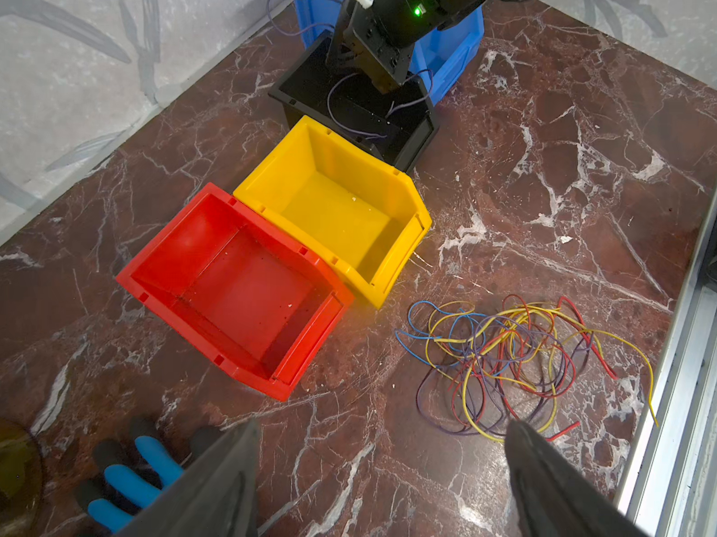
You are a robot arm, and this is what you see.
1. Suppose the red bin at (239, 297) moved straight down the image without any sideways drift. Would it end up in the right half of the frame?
no
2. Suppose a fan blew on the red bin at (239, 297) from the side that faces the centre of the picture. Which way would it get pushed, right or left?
left
